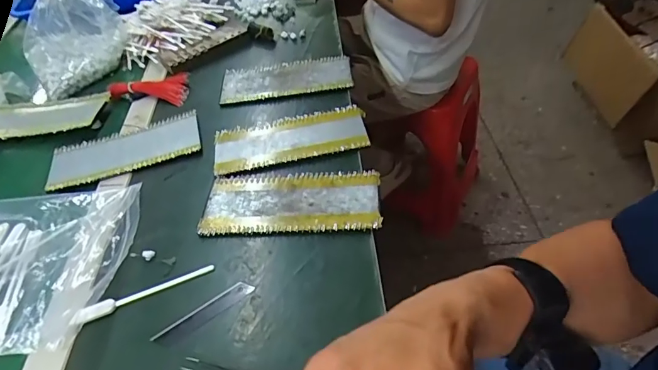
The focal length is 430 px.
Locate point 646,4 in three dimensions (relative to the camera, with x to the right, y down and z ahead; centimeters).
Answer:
(107.1, -60.8, 144.5)

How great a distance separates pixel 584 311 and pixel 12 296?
0.530 metres

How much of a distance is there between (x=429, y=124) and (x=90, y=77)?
0.853 metres

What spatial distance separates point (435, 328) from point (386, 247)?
1.017 m

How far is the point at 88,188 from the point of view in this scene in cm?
52.4

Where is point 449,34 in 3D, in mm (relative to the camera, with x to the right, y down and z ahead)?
(263, -329, 934)

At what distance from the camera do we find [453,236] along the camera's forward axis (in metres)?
1.297

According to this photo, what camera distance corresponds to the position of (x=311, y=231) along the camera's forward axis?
458mm

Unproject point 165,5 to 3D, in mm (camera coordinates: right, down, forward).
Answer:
(-292, -319, 763)

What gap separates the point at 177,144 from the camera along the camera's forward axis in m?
0.568

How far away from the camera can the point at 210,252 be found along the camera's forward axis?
0.454 m

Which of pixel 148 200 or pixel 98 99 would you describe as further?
pixel 98 99

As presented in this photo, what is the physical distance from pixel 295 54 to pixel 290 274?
1.294ft

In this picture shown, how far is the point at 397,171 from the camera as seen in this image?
49.03 inches

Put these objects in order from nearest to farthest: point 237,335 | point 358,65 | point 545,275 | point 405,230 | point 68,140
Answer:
point 545,275 < point 237,335 < point 68,140 < point 358,65 < point 405,230

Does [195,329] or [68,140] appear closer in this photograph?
[195,329]

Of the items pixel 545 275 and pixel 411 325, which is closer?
pixel 411 325

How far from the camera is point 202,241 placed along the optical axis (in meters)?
0.464

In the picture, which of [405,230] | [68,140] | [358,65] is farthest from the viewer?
[405,230]

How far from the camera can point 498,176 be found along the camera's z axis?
140.8 centimetres

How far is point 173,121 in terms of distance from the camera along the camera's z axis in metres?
0.596

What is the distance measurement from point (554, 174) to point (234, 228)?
1.279 meters

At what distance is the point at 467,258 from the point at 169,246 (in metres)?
1.027
